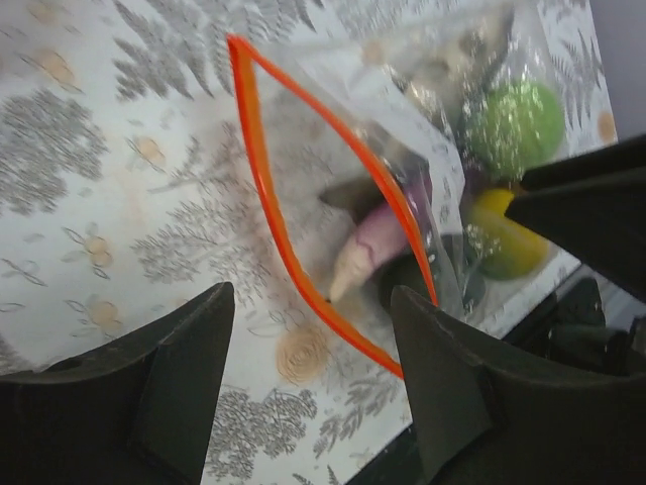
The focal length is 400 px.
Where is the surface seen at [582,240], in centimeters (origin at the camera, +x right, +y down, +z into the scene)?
(13.2, -0.3, 19.4)

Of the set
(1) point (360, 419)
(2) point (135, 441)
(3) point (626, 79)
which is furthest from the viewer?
(3) point (626, 79)

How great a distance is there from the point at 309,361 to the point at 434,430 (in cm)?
18.3

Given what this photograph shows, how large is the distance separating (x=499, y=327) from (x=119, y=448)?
377 millimetres

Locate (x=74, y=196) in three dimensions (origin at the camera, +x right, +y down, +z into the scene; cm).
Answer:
(-12.6, -2.6, 20.4)

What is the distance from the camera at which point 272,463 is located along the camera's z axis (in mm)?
262

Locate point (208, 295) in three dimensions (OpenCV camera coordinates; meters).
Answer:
(-0.034, 0.016, 0.127)

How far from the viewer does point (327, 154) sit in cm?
27.9

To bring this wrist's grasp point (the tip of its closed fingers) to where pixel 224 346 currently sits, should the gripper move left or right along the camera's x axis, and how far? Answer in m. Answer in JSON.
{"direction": "left", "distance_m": 0.031}

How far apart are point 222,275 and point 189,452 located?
149mm

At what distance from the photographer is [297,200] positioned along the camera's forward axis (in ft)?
0.881

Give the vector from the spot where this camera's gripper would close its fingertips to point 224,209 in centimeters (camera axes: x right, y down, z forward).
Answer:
(-5.4, -4.0, 9.5)

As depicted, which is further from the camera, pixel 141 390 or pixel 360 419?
pixel 360 419

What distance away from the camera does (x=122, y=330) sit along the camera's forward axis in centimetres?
21.7

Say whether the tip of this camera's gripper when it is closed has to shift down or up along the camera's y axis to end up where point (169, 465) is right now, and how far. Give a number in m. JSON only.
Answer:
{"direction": "down", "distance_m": 0.031}

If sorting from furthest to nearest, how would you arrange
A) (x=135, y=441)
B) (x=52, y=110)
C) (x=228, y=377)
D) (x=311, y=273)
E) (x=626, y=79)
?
(x=626, y=79)
(x=311, y=273)
(x=228, y=377)
(x=52, y=110)
(x=135, y=441)

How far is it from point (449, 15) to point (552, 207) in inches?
8.95

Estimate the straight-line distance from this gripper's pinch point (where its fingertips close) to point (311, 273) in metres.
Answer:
0.125

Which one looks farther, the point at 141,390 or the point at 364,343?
the point at 364,343

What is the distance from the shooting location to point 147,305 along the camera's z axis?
0.223 metres

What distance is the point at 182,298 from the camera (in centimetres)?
23.2

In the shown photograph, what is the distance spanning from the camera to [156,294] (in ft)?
0.739

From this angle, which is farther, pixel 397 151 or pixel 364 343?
pixel 364 343

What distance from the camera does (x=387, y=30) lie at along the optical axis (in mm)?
304

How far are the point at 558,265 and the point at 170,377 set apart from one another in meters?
0.449

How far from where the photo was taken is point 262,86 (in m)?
0.255

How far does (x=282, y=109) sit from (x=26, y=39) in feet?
0.456
